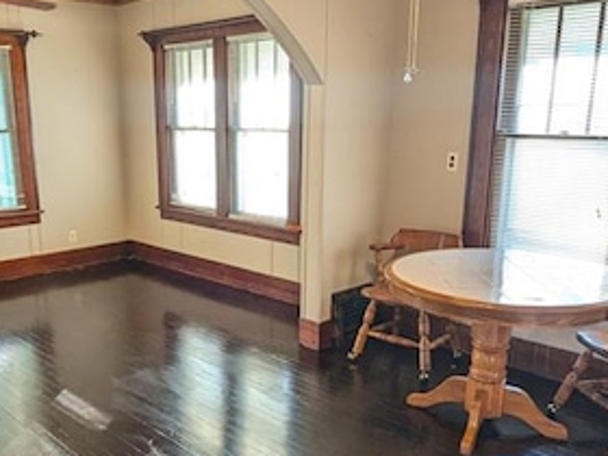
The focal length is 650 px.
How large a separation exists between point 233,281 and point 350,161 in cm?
193

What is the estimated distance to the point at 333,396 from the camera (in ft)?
11.4

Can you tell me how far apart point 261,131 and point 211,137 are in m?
0.58

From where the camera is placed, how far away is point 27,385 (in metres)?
3.43

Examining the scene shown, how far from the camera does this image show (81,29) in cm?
588

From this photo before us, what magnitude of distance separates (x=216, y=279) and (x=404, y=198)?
2.09 m

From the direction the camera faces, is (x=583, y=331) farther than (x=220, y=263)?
No

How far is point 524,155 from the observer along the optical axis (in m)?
3.83

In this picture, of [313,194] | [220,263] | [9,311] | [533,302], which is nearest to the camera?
[533,302]

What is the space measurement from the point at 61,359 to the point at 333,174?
2010mm

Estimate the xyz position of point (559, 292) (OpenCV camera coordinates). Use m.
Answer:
(1.03, 0.27, 2.80)

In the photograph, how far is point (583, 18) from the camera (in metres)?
3.57

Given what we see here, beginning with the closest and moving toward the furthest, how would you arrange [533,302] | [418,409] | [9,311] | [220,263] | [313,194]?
1. [533,302]
2. [418,409]
3. [313,194]
4. [9,311]
5. [220,263]

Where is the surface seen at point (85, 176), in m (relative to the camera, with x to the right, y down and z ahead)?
(-2.10, -0.49, 6.11)

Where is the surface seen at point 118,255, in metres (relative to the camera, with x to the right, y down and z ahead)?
(-1.90, 0.28, 6.47)

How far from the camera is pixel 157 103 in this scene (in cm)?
586

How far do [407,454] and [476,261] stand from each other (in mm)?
999

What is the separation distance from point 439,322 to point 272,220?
1.66 m

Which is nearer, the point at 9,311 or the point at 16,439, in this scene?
the point at 16,439

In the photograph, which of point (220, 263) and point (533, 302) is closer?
point (533, 302)

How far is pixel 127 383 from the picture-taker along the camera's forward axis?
11.5ft

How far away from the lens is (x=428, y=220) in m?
4.24

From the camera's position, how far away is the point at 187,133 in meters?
5.75
